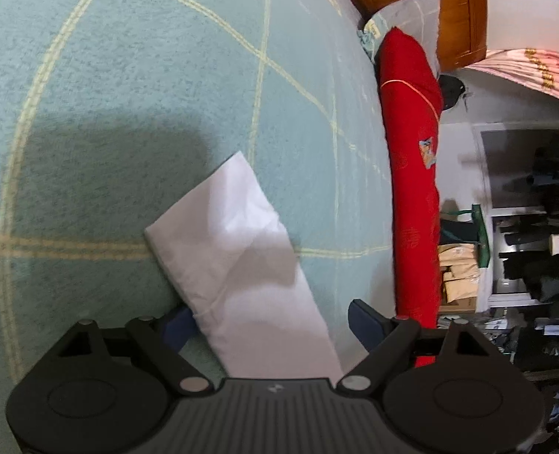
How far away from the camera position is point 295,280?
19.1 cm

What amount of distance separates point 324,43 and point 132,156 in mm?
325

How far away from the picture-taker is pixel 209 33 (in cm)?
13.1

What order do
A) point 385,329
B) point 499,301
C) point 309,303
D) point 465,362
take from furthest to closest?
point 499,301 → point 309,303 → point 385,329 → point 465,362

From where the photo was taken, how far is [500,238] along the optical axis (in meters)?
1.899

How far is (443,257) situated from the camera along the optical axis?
1.571 metres

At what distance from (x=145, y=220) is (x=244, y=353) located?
9.3 cm

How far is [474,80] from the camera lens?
1323 millimetres

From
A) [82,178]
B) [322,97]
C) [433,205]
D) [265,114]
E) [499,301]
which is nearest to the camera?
[82,178]

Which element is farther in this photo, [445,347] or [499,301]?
[499,301]

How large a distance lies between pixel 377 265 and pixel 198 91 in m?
0.383

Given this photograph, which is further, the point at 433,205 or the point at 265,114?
the point at 433,205

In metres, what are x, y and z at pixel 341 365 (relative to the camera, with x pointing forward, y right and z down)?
(0.271, 0.069, 0.151)

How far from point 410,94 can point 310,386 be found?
792 mm

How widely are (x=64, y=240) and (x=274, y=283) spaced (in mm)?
126

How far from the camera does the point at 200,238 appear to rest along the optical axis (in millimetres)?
129

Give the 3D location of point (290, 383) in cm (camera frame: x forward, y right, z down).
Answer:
(6.0, 0.3, 3.8)

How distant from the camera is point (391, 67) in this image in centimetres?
65.0

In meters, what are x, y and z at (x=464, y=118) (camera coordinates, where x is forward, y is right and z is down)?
(1.928, 1.647, -0.984)

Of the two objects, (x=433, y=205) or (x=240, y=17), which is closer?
(x=240, y=17)

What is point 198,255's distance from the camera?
0.127 m

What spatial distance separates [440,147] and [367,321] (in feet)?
8.435

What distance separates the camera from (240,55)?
0.512ft
